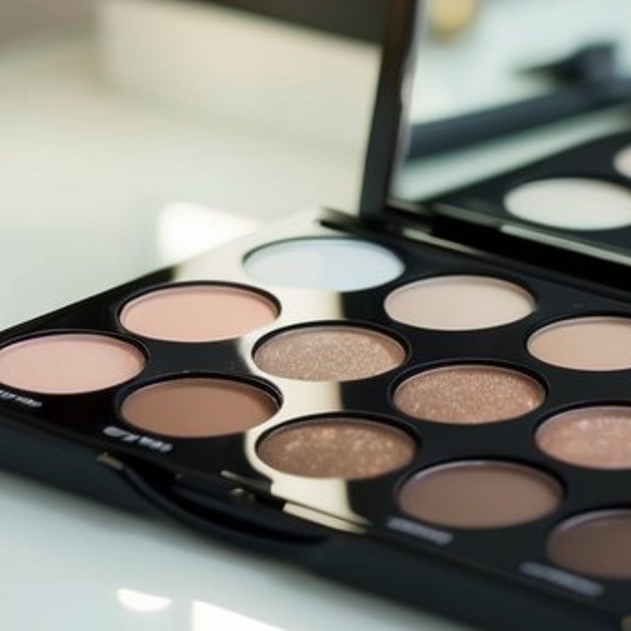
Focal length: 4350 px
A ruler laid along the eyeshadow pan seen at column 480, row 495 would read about 23 millimeters.
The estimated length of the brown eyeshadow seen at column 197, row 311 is 24 millimeters.
